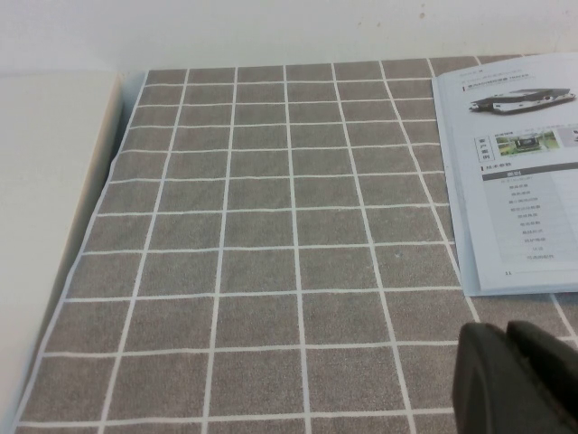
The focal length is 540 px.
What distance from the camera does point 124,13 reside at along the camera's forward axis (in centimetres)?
54.3

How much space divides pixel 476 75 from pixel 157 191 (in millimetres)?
333

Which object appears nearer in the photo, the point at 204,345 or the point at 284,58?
the point at 204,345

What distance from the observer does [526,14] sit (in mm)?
565

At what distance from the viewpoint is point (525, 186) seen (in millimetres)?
390

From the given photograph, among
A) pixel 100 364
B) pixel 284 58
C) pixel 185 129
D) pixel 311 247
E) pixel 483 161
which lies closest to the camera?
pixel 100 364

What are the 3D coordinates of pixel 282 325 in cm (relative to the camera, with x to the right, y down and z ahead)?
(-0.2, 5.8, 31.2)

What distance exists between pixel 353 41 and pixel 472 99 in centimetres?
14.5

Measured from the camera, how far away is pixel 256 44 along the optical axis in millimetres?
570

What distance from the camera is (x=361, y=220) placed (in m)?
0.39

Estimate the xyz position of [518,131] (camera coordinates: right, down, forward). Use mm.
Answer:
(189, -75, 445)

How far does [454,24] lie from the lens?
568 mm

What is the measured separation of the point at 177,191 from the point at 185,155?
0.05 metres

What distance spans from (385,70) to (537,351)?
51.8 centimetres

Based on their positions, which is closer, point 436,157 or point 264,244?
point 264,244

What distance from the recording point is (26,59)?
567 mm

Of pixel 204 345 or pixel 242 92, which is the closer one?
pixel 204 345

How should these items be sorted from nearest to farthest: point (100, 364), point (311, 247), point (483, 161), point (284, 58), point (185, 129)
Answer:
point (100, 364) → point (311, 247) → point (483, 161) → point (185, 129) → point (284, 58)

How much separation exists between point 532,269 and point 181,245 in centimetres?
22.2

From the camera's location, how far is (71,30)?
550 mm

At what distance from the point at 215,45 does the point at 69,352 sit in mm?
372

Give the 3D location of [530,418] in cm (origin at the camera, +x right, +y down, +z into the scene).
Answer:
(3.4, 2.7, 7.5)

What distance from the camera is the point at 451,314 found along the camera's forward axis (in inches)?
12.53
